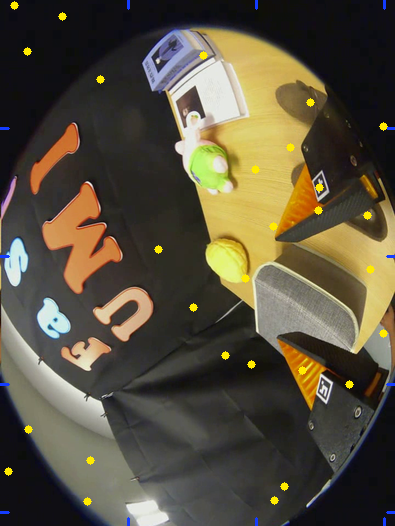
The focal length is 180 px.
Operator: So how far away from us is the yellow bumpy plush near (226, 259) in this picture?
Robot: about 0.575m
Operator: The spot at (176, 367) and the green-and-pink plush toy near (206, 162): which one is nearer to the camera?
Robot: the green-and-pink plush toy near (206, 162)
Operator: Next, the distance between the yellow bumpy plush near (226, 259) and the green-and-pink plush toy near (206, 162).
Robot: about 0.315m
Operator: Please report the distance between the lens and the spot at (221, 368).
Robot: about 0.899m
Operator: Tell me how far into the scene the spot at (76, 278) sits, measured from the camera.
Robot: about 0.594m
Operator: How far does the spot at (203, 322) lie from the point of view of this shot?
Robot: about 1.099m
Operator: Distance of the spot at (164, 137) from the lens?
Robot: about 0.569m
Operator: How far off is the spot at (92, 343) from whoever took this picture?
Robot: about 0.747m
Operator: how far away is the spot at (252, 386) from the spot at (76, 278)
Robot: about 1.114m
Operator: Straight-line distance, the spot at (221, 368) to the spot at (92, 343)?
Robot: about 0.856m
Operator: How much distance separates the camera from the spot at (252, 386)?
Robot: about 0.757m
